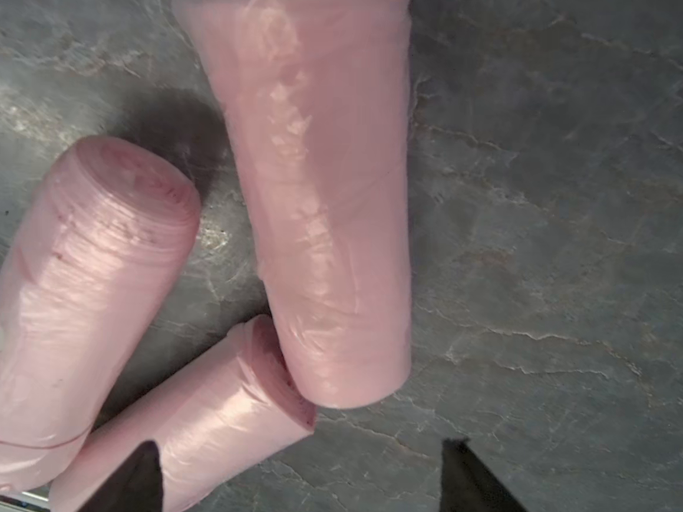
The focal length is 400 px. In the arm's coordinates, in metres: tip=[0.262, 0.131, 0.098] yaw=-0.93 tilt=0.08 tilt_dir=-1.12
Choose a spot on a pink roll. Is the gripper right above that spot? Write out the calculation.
Pink roll: pixel (301, 39)
Where the gripper would land: (288, 337)
Offset right in the image: about 0.003 m
Offset up in the image: about 0.085 m
Image right, in the arm's axes = (cos(yaw), sin(yaw)) = (cos(-0.93), sin(-0.93)) = (0.598, -0.802)
Image up, in the arm's axes = (-sin(yaw), cos(yaw)) = (0.802, 0.598)
Move = offset right * image right + offset up * image up = 0.003 * (0.598, -0.802) + 0.085 * (0.802, 0.598) = (0.070, 0.048) m
New position = tip + move = (0.262, 0.131) + (0.070, 0.048) = (0.332, 0.179) m
Length of the move = sqrt(0.070^2 + 0.048^2) = 0.085 m
Lined up (within 0.02 m)? 0.085 >= 0.02, so no
